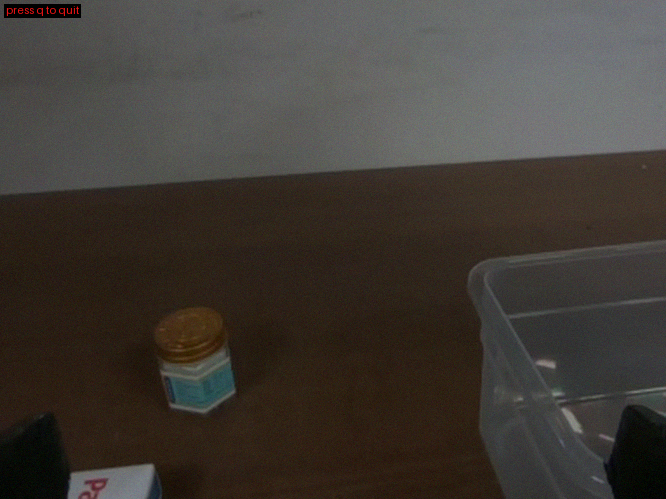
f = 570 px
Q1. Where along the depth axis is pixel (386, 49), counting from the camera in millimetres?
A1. 568

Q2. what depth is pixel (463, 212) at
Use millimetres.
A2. 532

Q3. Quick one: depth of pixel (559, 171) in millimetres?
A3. 603

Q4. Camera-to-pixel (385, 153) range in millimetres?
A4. 624

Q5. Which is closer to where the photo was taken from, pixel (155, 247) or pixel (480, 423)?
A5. pixel (480, 423)

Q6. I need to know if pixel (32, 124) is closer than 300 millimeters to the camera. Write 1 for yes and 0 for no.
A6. 0

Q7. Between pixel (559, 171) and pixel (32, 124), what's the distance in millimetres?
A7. 556

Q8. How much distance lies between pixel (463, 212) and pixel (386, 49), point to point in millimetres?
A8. 185

